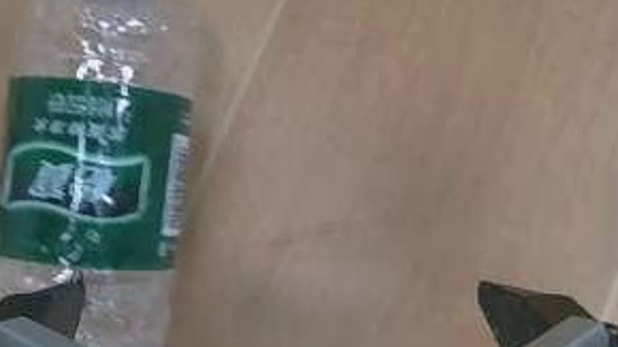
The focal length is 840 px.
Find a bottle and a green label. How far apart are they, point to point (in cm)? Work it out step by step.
Bottle: pixel (109, 52), depth ≈ 25.2 cm
Green label: pixel (94, 154), depth ≈ 24.1 cm
Gap in the image plane ≈ 3.0 cm
Depth gap = 25.2 - 24.1 = 1.1 cm
Straight-line distance = √(gap in the image plane² + depth gap²) = √(3.0² + 1.1²) = 3.2 cm
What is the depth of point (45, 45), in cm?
25.7
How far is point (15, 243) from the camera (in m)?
0.243
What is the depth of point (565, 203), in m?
0.275
